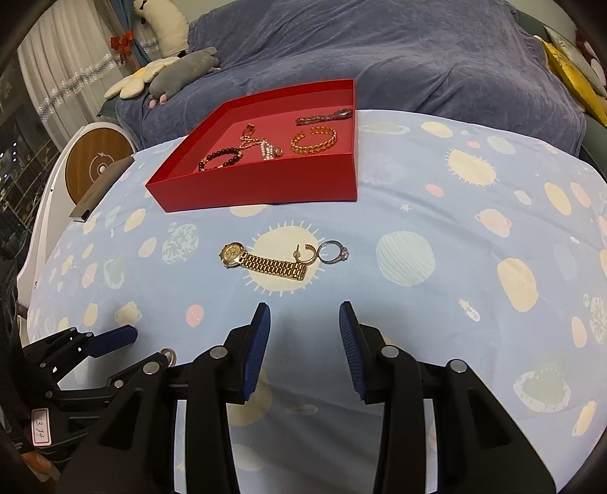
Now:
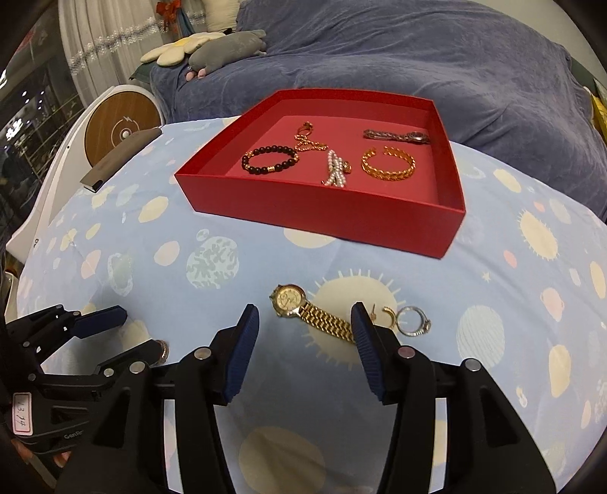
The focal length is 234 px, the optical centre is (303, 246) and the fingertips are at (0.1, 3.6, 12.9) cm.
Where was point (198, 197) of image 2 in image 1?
[167, 201]
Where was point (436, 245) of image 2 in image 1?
[347, 190]
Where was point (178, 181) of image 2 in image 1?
[151, 191]
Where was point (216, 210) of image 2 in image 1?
[181, 207]
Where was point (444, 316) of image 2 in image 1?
[361, 244]
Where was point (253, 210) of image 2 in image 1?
[208, 199]
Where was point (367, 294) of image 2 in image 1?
[292, 238]
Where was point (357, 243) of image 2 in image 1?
[286, 204]
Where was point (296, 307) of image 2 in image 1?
[237, 257]
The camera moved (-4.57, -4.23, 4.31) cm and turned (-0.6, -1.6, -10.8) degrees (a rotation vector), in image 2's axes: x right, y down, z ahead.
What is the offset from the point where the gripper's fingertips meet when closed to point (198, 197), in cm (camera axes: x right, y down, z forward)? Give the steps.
Same point in image 1: (167, 201)
Lens distortion: too large to triangulate
Depth: about 20.5 cm
Right of the camera: about -10.1 cm
Down from the camera: about -4.7 cm
Offset = (right, down, depth) - fingertips = (-10.1, -4.7, 20.5) - (0.1, 3.6, 12.9) = (-10.2, -8.3, 7.6) cm
Between the fingers? no
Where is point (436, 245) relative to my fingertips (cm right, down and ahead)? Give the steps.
Same point in image 1: (347, 190)
Lens distortion: too large to triangulate
Depth: about 14.8 cm
Right of the camera: about 9.4 cm
Down from the camera: about -0.1 cm
Offset = (right, down, depth) - fingertips = (9.4, -0.1, 14.8) - (0.1, 3.6, 12.9) = (9.3, -3.7, 1.9) cm
Between the fingers? no
